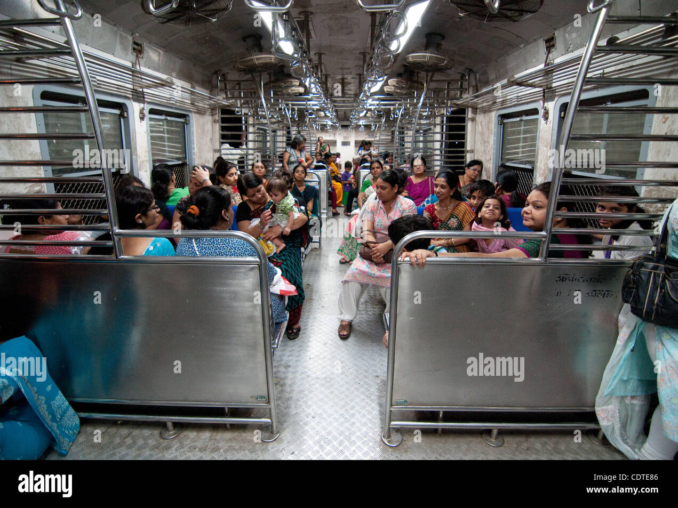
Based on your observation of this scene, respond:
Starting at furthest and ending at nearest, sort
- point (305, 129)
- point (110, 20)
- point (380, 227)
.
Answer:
point (305, 129), point (110, 20), point (380, 227)

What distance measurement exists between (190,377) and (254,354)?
0.39m

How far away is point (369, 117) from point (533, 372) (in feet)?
41.0

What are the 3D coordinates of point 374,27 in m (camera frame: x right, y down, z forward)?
(0.50, -3.19, 5.33)

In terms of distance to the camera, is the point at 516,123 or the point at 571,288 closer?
the point at 571,288

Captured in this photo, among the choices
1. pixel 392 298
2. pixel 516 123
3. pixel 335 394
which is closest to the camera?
pixel 392 298

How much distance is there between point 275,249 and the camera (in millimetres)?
3263

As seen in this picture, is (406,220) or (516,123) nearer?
(406,220)

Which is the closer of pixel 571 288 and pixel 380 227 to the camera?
pixel 571 288

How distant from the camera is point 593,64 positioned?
3384mm

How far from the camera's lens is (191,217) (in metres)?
2.37

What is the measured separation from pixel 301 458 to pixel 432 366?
854 mm

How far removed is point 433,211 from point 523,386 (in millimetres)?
1972

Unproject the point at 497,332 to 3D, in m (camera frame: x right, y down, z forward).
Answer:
(0.83, 0.41, 1.97)

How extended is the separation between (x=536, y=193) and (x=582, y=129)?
2616 mm

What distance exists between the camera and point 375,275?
321 cm

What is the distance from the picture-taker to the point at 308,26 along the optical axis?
516cm

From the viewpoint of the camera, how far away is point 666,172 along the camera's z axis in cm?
276

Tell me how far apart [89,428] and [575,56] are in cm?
484

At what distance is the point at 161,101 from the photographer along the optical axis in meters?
5.09

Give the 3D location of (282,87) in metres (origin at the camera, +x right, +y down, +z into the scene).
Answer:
(-0.99, -2.93, 6.65)

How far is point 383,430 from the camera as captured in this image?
7.04 ft

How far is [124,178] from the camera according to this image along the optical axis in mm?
3260
